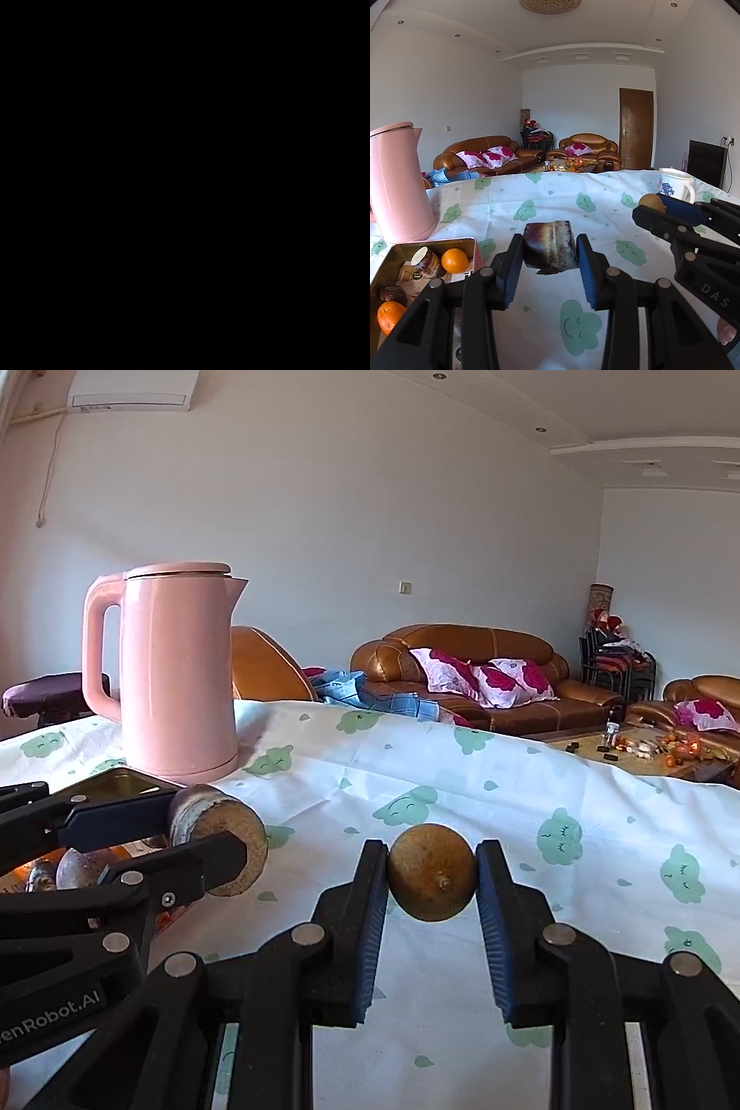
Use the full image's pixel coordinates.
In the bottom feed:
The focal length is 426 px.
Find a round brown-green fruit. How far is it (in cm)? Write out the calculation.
Pixel: (429, 880)
Edge pixels: (432, 823), (432, 922)
Span in pixels = 922 - 823 = 99 px
Physical span ≈ 2.7 cm
Depth = focal length * physical span / span in pixels = 426 * 2.7 / 99 = 11.6 cm
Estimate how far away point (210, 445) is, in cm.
180.0
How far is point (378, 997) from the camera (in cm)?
19.2
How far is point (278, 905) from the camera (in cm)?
25.0
